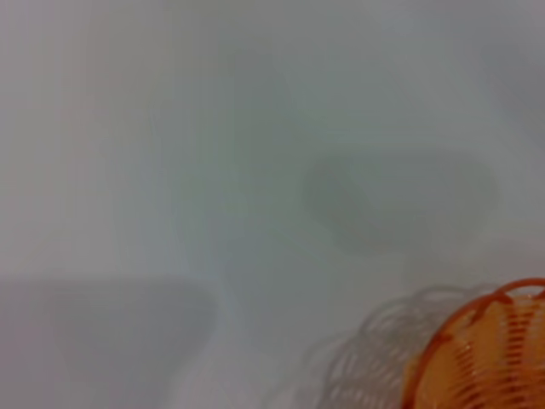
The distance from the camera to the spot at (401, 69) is 31.0 centimetres.
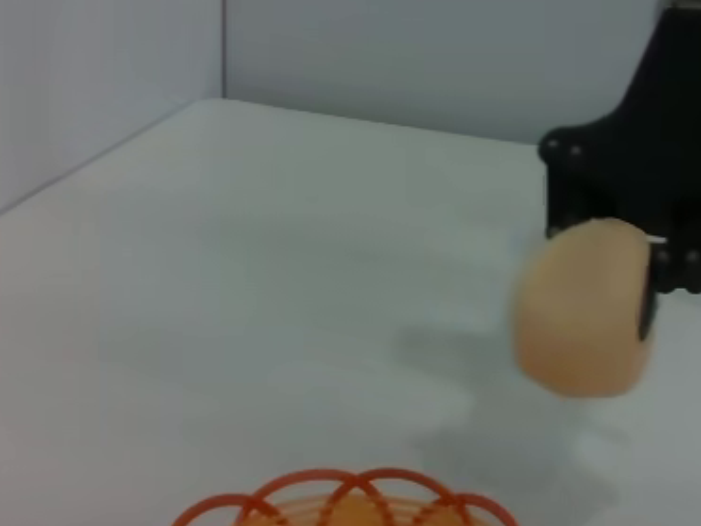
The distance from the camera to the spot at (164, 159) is 82.8 centimetres.
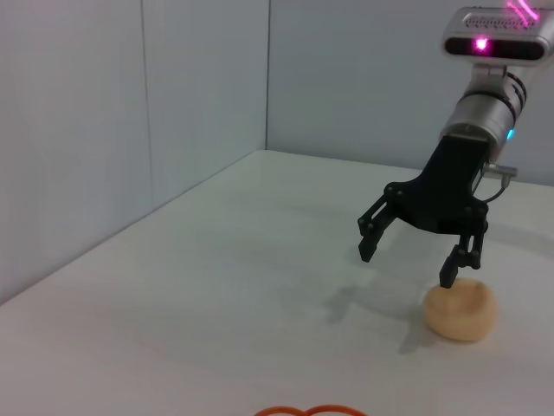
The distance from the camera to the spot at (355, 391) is 40.3 centimetres.
